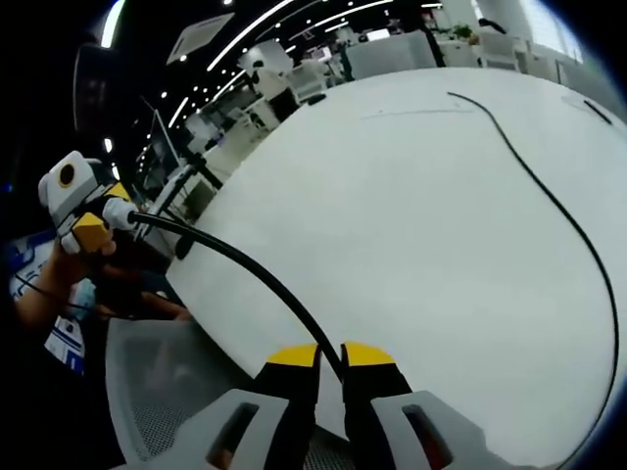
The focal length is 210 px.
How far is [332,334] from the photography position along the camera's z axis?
0.636ft

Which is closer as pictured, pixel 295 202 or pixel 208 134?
pixel 295 202

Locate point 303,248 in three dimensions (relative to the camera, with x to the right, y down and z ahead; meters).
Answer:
(-0.026, 0.006, 0.284)

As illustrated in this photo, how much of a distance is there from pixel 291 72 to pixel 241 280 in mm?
3086

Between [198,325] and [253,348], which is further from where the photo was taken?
[198,325]

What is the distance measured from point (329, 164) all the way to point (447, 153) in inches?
8.70

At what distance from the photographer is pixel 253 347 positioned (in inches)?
8.86

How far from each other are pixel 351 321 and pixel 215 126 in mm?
6118

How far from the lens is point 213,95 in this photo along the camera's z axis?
4.086 metres

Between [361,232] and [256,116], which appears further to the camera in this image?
[256,116]

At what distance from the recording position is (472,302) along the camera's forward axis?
145 mm

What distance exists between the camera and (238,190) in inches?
21.60

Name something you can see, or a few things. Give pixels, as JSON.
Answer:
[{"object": "gland", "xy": [117, 213]}, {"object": "cable", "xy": [246, 264]}]

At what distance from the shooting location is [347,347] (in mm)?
96

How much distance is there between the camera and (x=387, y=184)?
0.920 ft

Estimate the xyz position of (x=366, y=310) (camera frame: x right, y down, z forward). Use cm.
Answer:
(4.3, 6.6, 19.2)

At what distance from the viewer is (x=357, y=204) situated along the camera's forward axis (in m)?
0.285

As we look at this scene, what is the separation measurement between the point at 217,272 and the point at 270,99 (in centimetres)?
345.7
